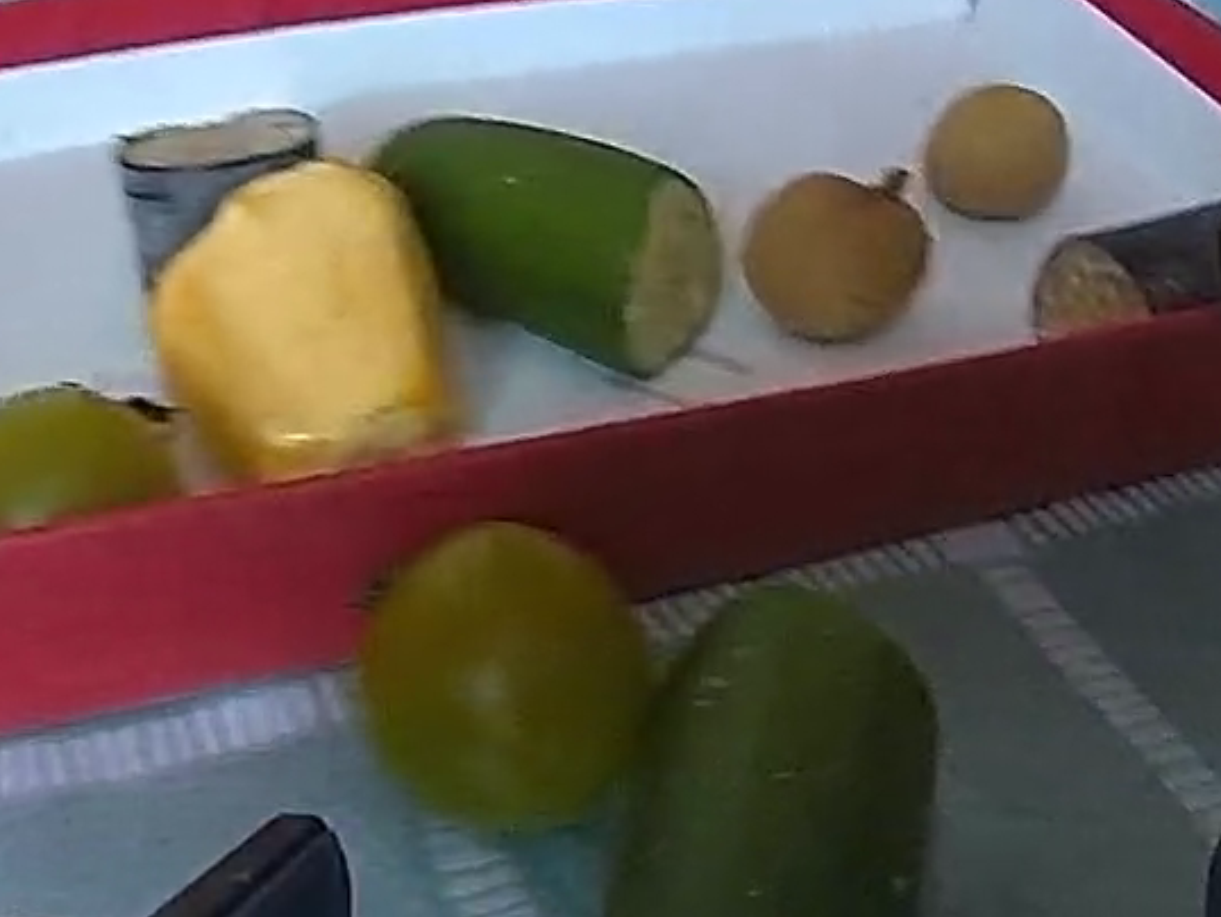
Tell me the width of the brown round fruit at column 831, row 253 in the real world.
32 millimetres

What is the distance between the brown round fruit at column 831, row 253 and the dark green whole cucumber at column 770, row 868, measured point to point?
147 millimetres

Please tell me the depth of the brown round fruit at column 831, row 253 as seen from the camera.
290 millimetres

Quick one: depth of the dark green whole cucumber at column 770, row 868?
163 millimetres

